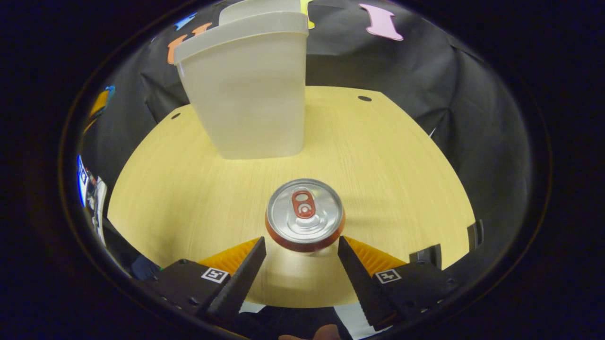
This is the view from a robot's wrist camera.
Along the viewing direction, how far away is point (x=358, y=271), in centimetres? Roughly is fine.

approx. 8 cm

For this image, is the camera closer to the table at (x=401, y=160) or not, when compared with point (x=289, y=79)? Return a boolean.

false

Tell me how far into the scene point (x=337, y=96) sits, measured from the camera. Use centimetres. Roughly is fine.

approx. 47 cm

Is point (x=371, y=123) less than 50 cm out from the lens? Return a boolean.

true

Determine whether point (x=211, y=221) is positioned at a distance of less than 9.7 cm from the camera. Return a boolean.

false

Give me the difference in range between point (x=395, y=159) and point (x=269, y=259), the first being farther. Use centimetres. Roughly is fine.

approx. 10 cm

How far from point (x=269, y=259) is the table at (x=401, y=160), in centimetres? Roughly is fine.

approx. 31 cm

